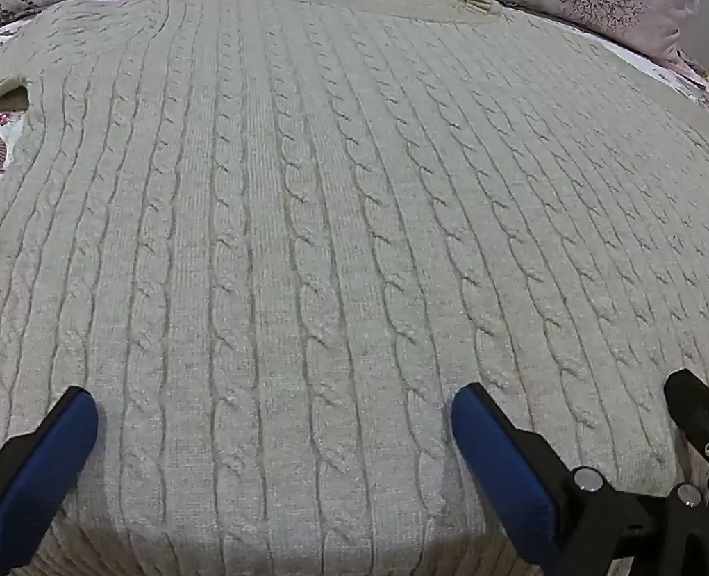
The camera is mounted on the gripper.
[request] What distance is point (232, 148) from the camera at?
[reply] Around 0.167 metres.
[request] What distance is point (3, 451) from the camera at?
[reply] Around 0.065 metres.
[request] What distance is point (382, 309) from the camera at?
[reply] Around 0.133 metres.
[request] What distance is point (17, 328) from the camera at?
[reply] Around 0.108 metres.
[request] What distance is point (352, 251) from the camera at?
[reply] Around 0.144 metres.
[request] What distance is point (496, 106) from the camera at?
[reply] Around 0.219 metres.
